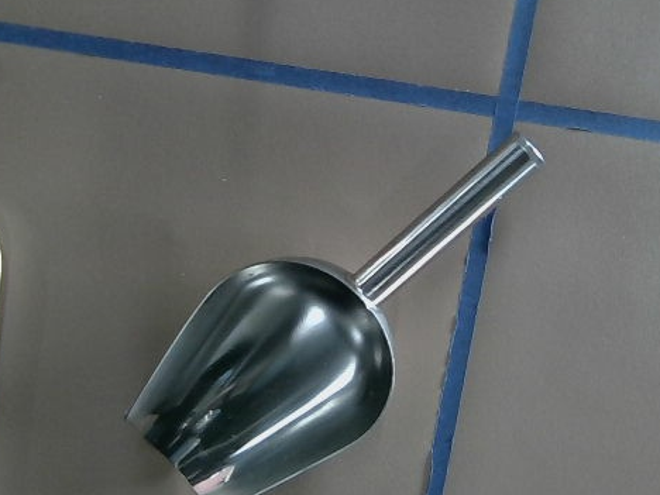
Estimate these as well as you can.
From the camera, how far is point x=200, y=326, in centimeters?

31.1 cm

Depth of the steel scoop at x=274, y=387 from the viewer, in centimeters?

31.5 cm

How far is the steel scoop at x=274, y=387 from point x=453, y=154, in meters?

0.145 m

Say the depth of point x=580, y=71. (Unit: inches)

12.5 in

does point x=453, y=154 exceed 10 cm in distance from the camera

yep

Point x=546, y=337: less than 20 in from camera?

yep

